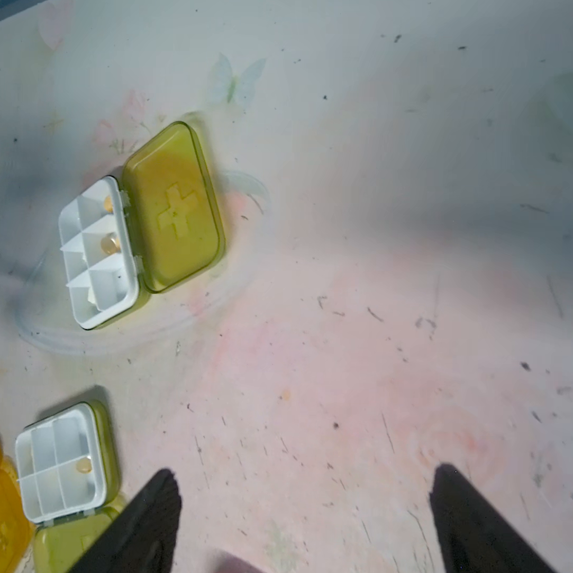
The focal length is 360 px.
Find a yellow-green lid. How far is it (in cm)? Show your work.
Pixel: (175, 210)
Edge pixels: (153, 138), (188, 277)
Size in pixels = sqrt((188 - 153)^2 + (277 - 138)^2) = 143 px
Actual size: about 9.7 cm
Depth = focal length * actual size / size in pixels = 360 * 9.7 / 143 = 24.4 cm
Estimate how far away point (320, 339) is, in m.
0.202
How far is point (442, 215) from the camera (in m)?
0.180
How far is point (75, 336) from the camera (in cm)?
29.4
